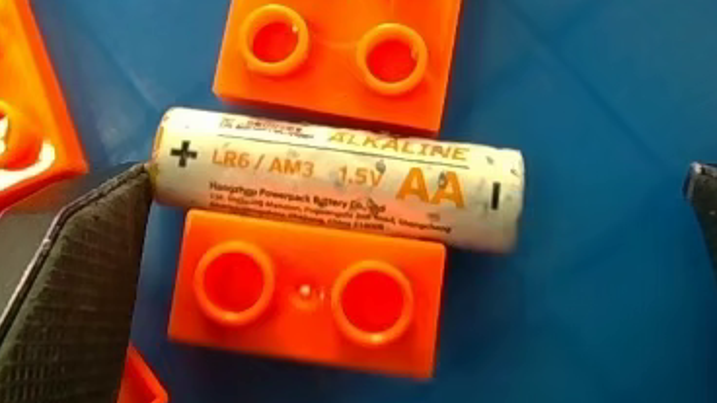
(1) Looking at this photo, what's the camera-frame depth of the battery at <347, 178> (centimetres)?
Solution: Somewhere near 9.9 cm.
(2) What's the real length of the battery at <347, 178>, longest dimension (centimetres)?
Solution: Roughly 4.8 cm.
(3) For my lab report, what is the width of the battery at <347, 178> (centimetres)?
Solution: 1.3 cm or so.
